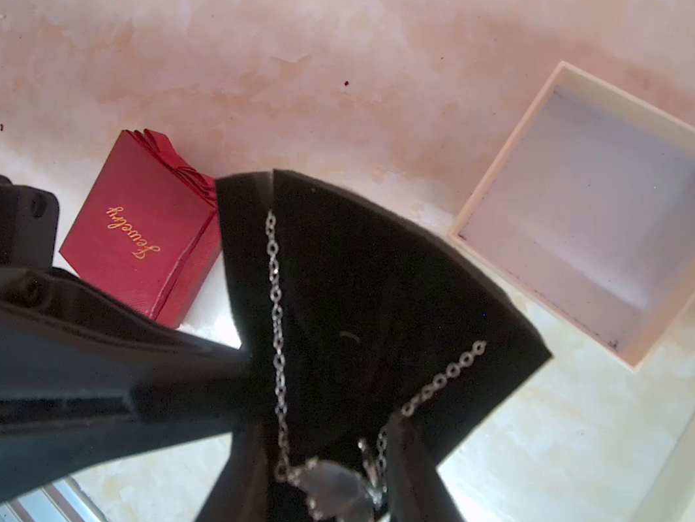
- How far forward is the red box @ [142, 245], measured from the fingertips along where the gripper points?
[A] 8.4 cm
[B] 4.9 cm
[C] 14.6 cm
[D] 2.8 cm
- C
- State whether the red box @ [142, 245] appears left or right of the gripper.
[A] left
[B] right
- A
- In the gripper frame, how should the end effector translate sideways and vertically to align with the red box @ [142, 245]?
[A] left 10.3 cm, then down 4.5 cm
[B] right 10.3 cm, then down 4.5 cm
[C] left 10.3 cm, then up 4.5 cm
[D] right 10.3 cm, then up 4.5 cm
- A
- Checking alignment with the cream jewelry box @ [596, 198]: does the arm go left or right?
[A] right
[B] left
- A
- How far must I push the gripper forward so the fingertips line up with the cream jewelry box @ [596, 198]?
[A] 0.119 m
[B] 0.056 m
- A
